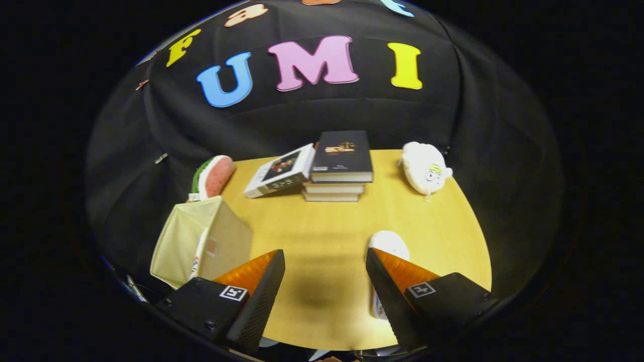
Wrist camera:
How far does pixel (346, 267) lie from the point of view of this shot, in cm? It's 32.1 cm away.
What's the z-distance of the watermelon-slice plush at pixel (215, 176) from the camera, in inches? Maybe 22.0 in.
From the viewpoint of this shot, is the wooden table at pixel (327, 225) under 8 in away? no
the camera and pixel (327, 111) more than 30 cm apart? yes
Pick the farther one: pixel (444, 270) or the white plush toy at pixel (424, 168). The white plush toy at pixel (424, 168), it's more distant.
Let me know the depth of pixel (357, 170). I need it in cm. That's 40.0 cm.
